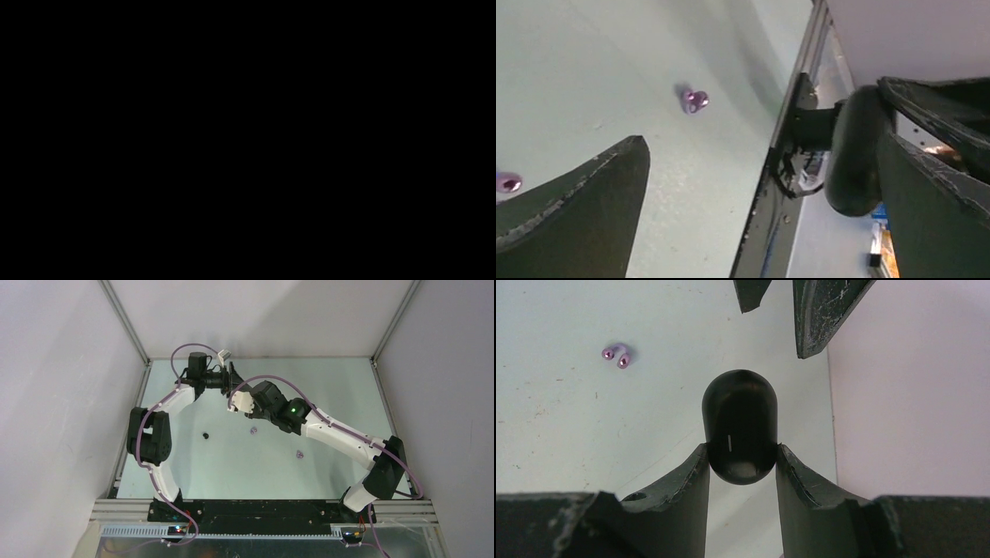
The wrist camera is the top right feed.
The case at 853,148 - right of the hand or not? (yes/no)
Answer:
yes
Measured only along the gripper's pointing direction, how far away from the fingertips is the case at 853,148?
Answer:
about 0.018 m
